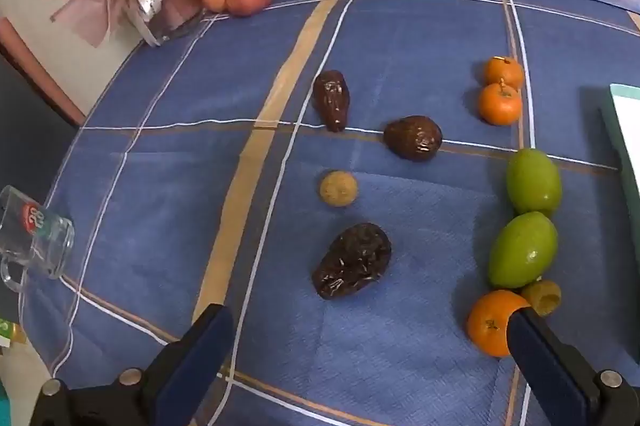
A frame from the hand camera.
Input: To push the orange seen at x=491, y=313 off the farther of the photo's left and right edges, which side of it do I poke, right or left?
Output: right
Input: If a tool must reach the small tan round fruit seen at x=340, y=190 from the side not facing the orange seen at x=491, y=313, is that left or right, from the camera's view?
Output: left
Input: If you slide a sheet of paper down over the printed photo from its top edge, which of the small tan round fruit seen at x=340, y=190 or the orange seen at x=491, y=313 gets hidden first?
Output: the small tan round fruit
